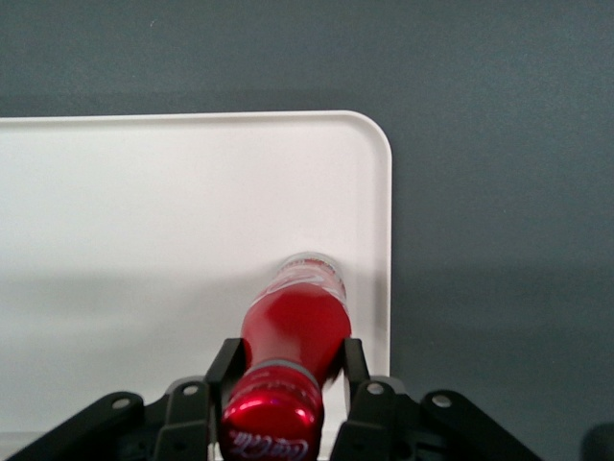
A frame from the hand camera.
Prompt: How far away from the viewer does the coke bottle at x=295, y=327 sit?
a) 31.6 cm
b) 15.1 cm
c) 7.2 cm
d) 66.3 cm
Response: b) 15.1 cm

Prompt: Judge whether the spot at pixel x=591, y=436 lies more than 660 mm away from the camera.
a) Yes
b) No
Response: b) No

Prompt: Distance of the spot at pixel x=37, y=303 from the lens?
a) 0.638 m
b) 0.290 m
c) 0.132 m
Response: b) 0.290 m

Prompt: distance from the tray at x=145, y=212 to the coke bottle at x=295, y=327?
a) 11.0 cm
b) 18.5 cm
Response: b) 18.5 cm

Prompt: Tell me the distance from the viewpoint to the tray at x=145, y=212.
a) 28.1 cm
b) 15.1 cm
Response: a) 28.1 cm

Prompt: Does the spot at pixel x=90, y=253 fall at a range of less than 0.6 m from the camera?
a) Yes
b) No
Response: a) Yes

